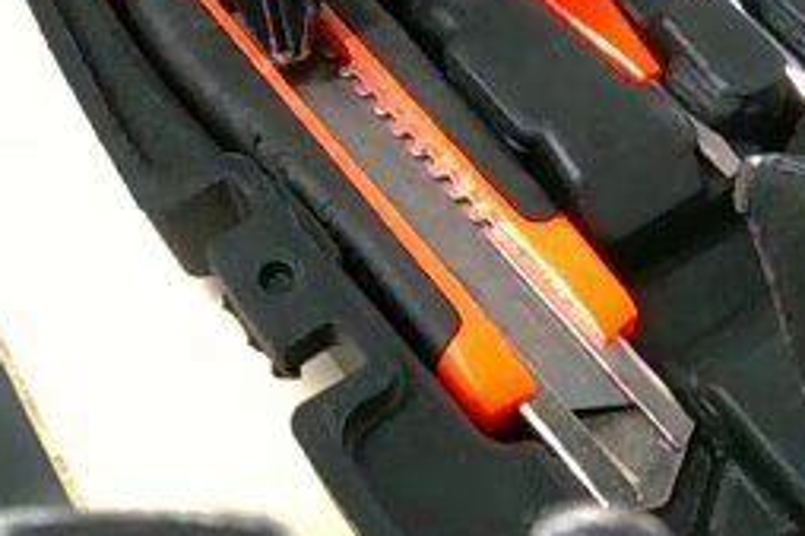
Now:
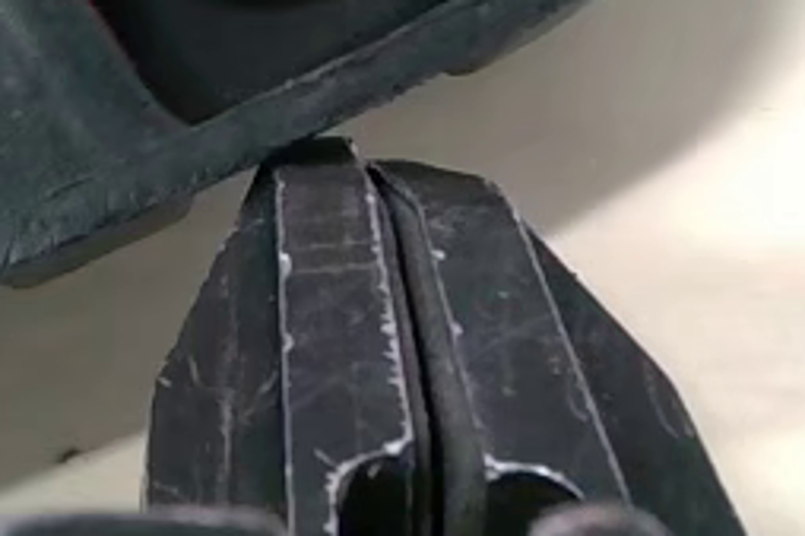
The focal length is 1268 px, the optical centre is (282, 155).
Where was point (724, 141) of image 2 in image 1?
out of view
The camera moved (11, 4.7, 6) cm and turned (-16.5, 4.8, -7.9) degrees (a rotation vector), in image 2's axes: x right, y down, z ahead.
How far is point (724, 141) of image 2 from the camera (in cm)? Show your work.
Match in image 1: out of view, so can't triangulate
Estimated depth ≈ 12.0 cm
